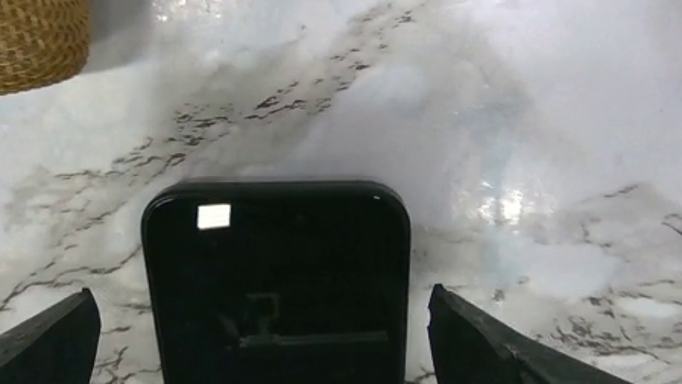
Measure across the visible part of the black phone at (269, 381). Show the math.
Actual size ≈ 7.1 cm
Opposite edges: (164, 381), (403, 381)
Size in pixels = 403 - 164 = 239 px
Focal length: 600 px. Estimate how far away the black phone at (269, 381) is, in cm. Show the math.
Distance = focal length * actual size / size in pixels = 600 * 7.1 / 239 = 17.8 cm
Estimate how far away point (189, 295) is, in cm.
16.8
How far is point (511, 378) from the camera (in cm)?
9.4
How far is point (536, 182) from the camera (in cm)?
15.7
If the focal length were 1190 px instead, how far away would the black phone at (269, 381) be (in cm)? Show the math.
Distance = focal length * actual size / size in pixels = 1190 * 7.1 / 239 = 35.4 cm
